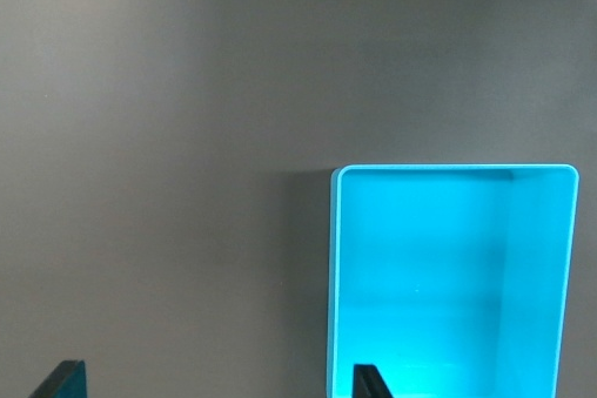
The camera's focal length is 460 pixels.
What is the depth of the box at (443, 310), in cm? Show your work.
Physical size ≈ 25.2 cm
Opposite edges: (328, 310), (564, 310)
Apparent size = 564 − 328 = 236 px
Distance from the camera = focal length × physical size ÷ apparent size = 460 × 25.2 ÷ 236 = 49.1 cm
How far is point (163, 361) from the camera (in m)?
0.589
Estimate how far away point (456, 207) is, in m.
0.562
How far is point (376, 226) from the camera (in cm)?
56.6
